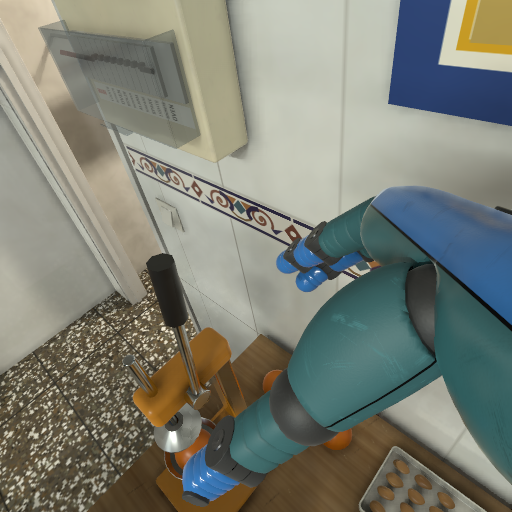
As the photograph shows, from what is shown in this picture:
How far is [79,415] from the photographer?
5.870 ft

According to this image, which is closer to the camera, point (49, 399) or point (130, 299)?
point (49, 399)

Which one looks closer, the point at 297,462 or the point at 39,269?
the point at 297,462

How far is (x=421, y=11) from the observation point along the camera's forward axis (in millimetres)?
300

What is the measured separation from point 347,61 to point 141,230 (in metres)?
2.13

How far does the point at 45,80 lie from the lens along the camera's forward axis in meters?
1.61

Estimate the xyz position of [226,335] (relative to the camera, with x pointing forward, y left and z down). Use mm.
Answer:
(1262, 103, 278)

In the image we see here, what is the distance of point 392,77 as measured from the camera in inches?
13.71

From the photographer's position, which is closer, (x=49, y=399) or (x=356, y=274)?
(x=356, y=274)

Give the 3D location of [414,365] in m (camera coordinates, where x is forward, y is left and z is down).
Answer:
(0.079, -0.035, 0.024)

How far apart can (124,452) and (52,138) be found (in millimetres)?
1422

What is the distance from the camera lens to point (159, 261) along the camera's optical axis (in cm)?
34.8

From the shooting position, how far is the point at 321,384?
0.294ft

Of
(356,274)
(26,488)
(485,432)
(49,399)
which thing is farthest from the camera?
(49,399)

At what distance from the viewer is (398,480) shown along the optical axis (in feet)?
2.25

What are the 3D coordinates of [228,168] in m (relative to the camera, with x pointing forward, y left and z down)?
(0.643, 0.049, -0.156)

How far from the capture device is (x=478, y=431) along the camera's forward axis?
6.3 centimetres

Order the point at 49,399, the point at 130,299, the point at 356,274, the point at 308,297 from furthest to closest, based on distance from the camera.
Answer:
the point at 130,299
the point at 49,399
the point at 308,297
the point at 356,274

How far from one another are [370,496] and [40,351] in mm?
2048

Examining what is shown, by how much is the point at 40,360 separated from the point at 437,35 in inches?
93.17

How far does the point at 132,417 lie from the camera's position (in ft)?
5.73

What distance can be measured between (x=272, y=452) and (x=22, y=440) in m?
2.15

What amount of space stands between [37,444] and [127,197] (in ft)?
4.43
